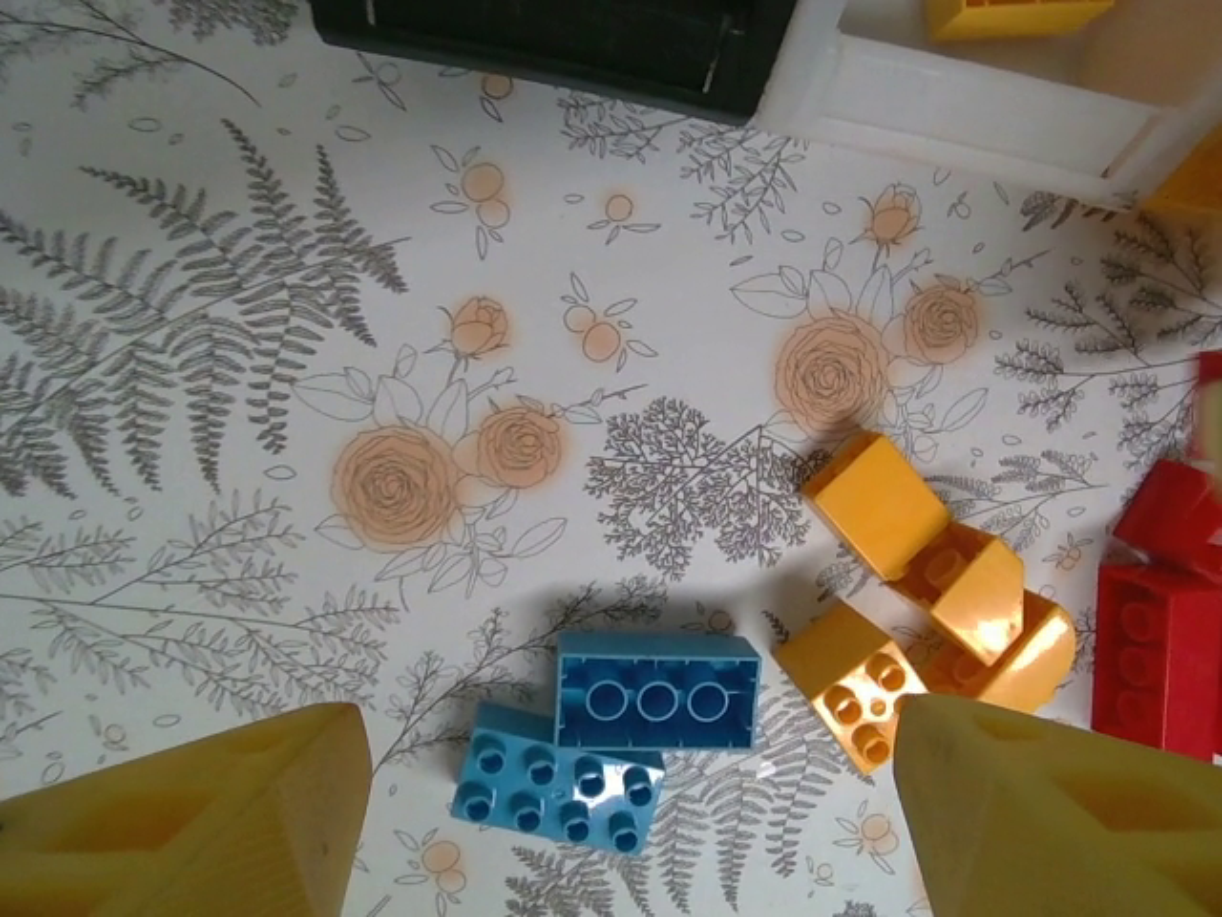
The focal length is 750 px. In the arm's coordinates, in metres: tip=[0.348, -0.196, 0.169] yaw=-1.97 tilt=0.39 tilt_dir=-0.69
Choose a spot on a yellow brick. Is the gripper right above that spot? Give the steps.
Yellow brick: pixel (867, 495)
Spot straight below the gripper: (573, 530)
Offset right in the picture: about 0.093 m
Offset up in the picture: about 0.010 m
Picture right, in the arm's axes = (cos(yaw), sin(yaw)) = (cos(-1.97), sin(-1.97)) = (-0.389, -0.921)
Picture up, in the arm's axes = (-sin(yaw), cos(yaw)) = (0.921, -0.389)
Move = offset right * picture right + offset up * picture up = 0.093 * (-0.389, -0.921) + 0.010 * (0.921, -0.389) = (-0.027, -0.090) m
Target = tip + move = (0.348, -0.196) + (-0.027, -0.090) = (0.321, -0.286) m
Length of the move = sqrt((-0.027)^2 + (-0.090)^2) = 0.094 m
Lined up (within 0.02 m)? 0.094 >= 0.02, so no
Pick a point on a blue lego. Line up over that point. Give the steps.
Blue lego: pixel (524, 784)
Spot straight below the gripper: (573, 530)
Offset right in the picture: about -0.018 m
Offset up in the picture: about -0.078 m
Picture right, in the arm's axes = (cos(yaw), sin(yaw)) = (cos(-1.97), sin(-1.97)) = (-0.389, -0.921)
Picture up, in the arm's axes = (-sin(yaw), cos(yaw)) = (0.921, -0.389)
Move = offset right * picture right + offset up * picture up = -0.018 * (-0.389, -0.921) + (-0.078) * (0.921, -0.389) = (-0.065, 0.047) m
Target = tip + move = (0.348, -0.196) + (-0.065, 0.047) = (0.283, -0.149) m
Length of the move = sqrt((-0.065)^2 + 0.047^2) = 0.080 m
Lined up to begin with (within 0.02 m)? 0.080 >= 0.02, so no
